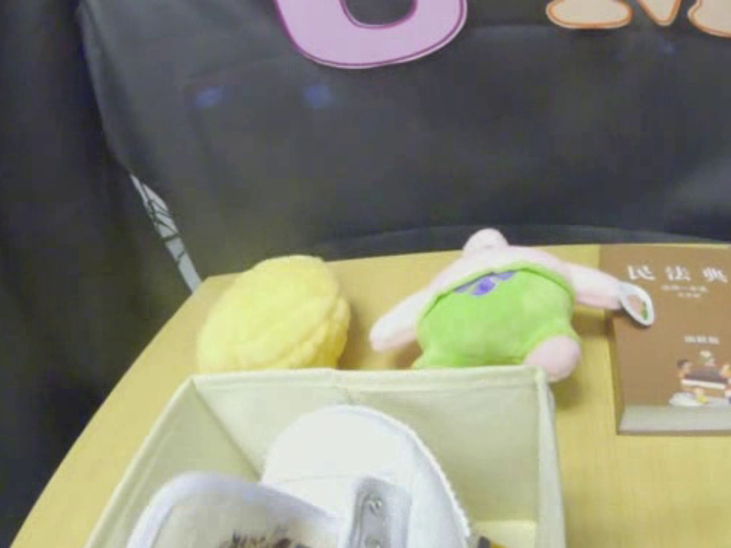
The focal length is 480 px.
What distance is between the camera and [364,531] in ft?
0.387

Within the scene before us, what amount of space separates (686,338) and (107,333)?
2.891 feet

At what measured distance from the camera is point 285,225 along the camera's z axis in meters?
0.882

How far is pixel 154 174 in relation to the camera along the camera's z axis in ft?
2.896

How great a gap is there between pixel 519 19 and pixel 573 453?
0.652 m

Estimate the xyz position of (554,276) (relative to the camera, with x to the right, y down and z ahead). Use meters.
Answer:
(0.156, -0.002, 0.380)

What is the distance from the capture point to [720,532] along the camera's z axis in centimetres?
21.5

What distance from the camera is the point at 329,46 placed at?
679mm

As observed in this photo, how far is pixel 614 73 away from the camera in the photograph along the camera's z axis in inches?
22.77

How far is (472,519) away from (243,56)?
80.8cm

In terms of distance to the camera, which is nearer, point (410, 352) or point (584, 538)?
point (584, 538)

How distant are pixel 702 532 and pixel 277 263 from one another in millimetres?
509

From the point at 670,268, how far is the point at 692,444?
0.249 meters

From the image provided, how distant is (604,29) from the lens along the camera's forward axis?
54.6 centimetres

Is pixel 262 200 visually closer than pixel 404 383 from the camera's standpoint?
No

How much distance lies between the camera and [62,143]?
727 mm

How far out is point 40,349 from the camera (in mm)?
654

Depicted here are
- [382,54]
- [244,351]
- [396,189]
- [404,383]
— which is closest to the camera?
[404,383]

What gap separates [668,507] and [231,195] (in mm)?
856

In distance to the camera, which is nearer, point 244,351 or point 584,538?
point 584,538

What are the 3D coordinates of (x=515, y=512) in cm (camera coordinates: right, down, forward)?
(9.5, 17.2, 25.9)

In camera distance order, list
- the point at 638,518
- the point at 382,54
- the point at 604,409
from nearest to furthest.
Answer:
the point at 638,518
the point at 604,409
the point at 382,54

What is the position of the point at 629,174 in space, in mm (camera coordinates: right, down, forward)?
(394, -197, 652)
